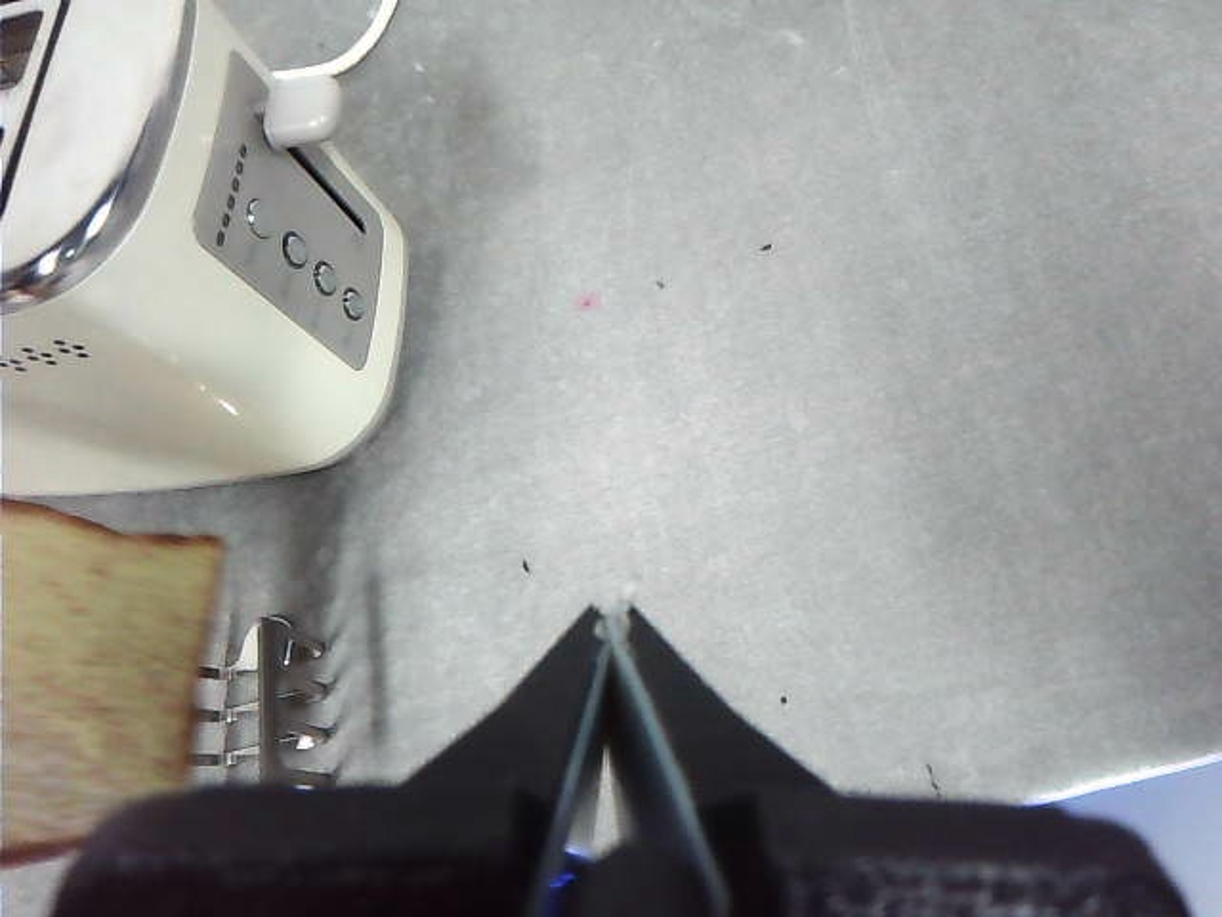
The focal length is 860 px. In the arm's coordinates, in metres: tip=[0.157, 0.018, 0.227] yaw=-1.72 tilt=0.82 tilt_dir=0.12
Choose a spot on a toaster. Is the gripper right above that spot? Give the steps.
Toaster: pixel (205, 277)
Going straight down, the gripper lands at: (780, 746)
Offset right in the image ≈ -0.169 m
Offset up in the image ≈ 0.141 m
Image right, in the arm's axes = (cos(yaw), sin(yaw)) = (cos(-1.72), sin(-1.72)) = (-0.149, -0.989)
Image up, in the arm's axes = (-sin(yaw), cos(yaw)) = (0.989, -0.149)
Move = offset right × image right + offset up × image up = -0.169 × (-0.149, -0.989) + 0.141 × (0.989, -0.149) = (0.165, 0.146) m
Goal = tip + move = (0.157, 0.018) + (0.165, 0.146) = (0.322, 0.164) m
Distance to move = √(0.165² + 0.146²) = 0.220 m
Lined up (within 0.02 m)? 0.220 ≥ 0.02, so no
